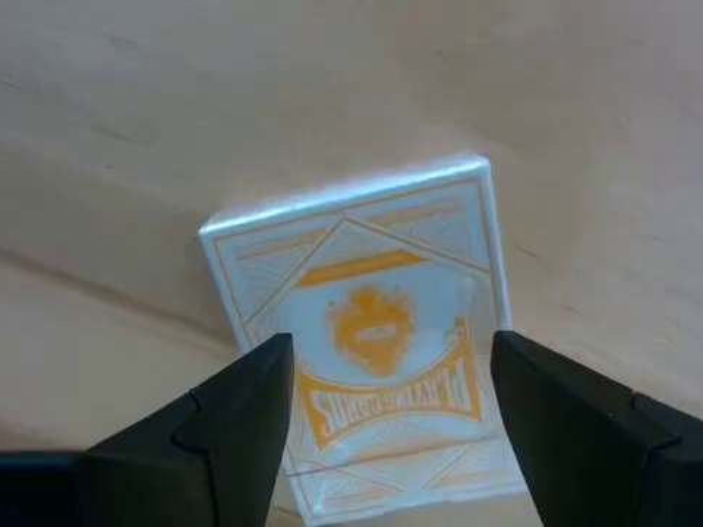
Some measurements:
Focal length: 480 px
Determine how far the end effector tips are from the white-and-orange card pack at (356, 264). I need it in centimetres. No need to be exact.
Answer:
About 2 centimetres
